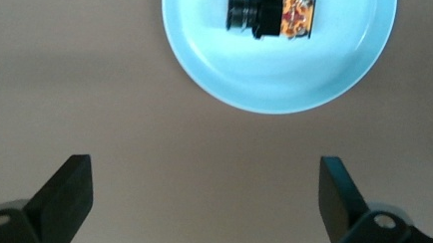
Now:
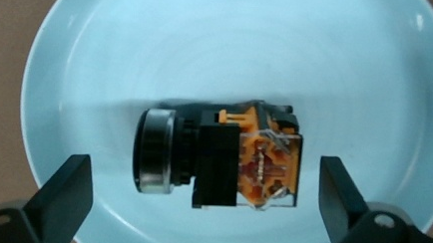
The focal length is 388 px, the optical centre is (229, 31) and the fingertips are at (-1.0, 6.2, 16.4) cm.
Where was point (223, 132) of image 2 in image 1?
out of view
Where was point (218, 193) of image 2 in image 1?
[271, 28]
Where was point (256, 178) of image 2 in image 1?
[290, 22]
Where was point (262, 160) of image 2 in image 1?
[294, 12]
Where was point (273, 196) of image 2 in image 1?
[298, 32]
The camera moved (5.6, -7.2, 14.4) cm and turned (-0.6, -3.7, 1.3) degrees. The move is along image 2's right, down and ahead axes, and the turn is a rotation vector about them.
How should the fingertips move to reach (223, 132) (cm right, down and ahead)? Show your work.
Match in image 1: out of view, so can't triangulate
Depth by eye ≈ 15.6 cm
Right of the camera = (x − centre x) × depth ÷ focal length = (223 − 229) × 15.6 ÷ 388 = -0.2 cm
Down from the camera = (y − centre y) × depth ÷ focal length = (132 − 31) × 15.6 ÷ 388 = 4.1 cm
Offset = (right, down, depth) − fingertips = (-0.2, 4.1, 15.6) − (-1.0, 6.2, 16.4) = (0.8, -2.1, -0.8) cm
Between the fingers? no
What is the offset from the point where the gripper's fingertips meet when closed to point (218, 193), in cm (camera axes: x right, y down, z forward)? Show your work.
Match in image 1: (271, 28)
Lens distortion: small
Without the rotation = (271, 28) rotated by (0.6, 3.7, -1.3) degrees = (296, 23)
Disparity in y = 23 − 193 = -170 px
Pixels from centre = 23 − 31 = -8 px
Depth = (focal length × move down − pixels from centre × move ahead) ÷ disparity = (388 × (-7.2) − (-8) × 14.4) ÷ (-170) = (-2793.6 − (-115.2)) ÷ (-170) = -2678.4 ÷ (-170) = 15.8 cm
Right of the camera = (x − centre x) × depth ÷ focal length = (218 − 229) × 15.8 ÷ 388 = -0.4 cm
Down from the camera = (y − centre y) × depth ÷ focal length = (193 − 31) × 15.8 ÷ 388 = 6.6 cm
Offset = (right, down, depth) − fingertips = (-0.4, 6.6, 15.8) − (-1.0, 6.2, 16.4) = (0.6, 0.4, -0.6) cm
Between the fingers? yes
